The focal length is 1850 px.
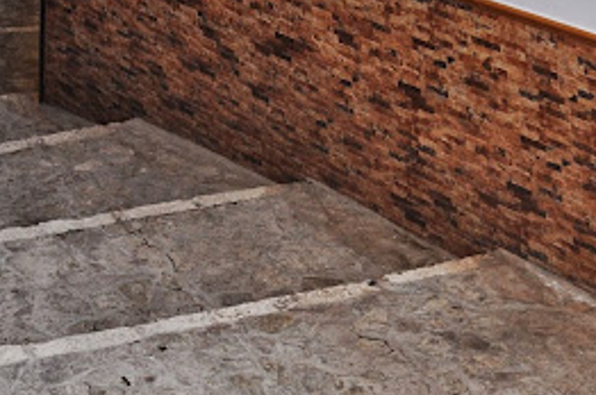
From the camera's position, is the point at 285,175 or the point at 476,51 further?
the point at 285,175

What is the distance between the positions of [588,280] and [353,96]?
1.67 metres

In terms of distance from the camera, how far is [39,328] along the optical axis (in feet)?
25.6

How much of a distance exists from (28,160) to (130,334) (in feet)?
9.64

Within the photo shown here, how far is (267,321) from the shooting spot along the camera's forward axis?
767cm

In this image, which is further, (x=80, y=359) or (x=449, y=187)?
(x=449, y=187)

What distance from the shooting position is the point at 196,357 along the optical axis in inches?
289

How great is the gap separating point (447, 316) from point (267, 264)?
107 cm

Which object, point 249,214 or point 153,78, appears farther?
point 153,78

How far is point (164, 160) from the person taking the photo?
10236mm

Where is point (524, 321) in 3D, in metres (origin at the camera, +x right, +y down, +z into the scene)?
(0.95, 0.52, 7.87)

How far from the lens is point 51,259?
8.46 meters

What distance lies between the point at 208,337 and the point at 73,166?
2.80 m

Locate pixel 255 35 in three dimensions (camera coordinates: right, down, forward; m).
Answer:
(-0.22, -0.86, 9.79)

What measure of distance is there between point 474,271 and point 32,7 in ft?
22.1

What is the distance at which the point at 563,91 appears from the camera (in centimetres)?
801

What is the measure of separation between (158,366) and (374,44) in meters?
2.42

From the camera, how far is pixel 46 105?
12.0 metres

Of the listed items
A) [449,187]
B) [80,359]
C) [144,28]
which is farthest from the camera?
[144,28]

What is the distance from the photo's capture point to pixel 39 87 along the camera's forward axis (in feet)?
39.9

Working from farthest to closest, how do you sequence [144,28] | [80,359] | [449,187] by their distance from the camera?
[144,28] → [449,187] → [80,359]

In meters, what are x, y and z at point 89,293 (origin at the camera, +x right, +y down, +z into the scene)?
(-0.91, 0.42, 8.16)

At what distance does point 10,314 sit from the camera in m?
7.90
